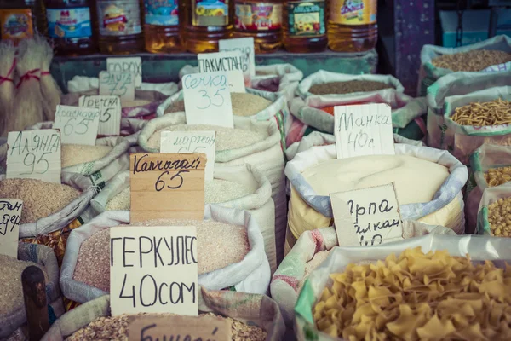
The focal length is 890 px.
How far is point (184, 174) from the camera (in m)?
1.957
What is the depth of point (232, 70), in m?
2.843
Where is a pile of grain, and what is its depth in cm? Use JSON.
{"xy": [221, 135], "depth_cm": 242.2}
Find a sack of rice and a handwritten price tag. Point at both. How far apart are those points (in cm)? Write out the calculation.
Sack of rice: at (214, 249), depth: about 191.3 cm
Handwritten price tag: at (153, 270), depth: about 175.5 cm
Offset across the image: about 11.5 cm
Depth offset = 191.3 - 175.5 = 15.8 cm
Distance = sqrt(offset across the image^2 + depth offset^2) = sqrt(11.5^2 + 15.8^2) = 19.5 cm
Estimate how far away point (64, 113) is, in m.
2.603
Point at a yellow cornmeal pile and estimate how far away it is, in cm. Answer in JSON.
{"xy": [82, 153], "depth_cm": 246.9}
